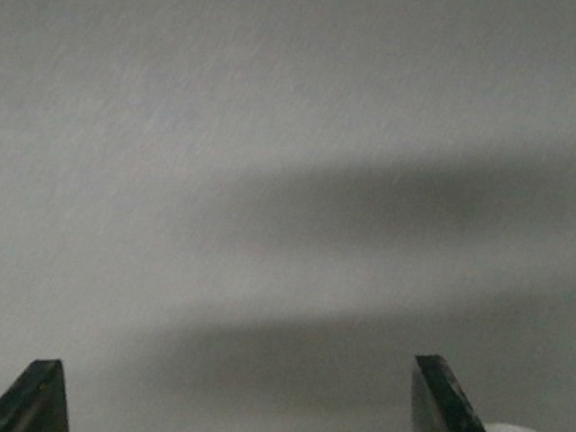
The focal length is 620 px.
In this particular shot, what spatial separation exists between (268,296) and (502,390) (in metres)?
0.096

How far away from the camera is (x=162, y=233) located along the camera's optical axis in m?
0.237

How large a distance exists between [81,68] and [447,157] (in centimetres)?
14.3

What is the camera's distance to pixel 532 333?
237 mm

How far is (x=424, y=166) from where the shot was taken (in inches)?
9.08

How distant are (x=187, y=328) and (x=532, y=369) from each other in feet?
0.436

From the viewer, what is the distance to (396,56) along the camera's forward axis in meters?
0.226

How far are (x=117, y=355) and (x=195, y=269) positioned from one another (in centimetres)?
4.6

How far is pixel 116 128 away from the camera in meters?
0.233

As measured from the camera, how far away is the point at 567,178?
0.230m

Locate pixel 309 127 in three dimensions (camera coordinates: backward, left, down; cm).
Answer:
(-23.0, -0.8, -3.4)

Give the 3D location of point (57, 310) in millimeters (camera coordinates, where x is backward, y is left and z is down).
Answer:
(-242, 90, 37)

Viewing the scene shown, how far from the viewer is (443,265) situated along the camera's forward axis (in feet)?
0.772

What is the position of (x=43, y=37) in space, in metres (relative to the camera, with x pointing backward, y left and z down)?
(-0.229, 0.094, -0.069)

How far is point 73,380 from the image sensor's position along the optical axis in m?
0.245

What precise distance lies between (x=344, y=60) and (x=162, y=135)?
7.5 cm

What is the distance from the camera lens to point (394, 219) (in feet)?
0.766

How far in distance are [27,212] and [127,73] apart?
0.220 ft
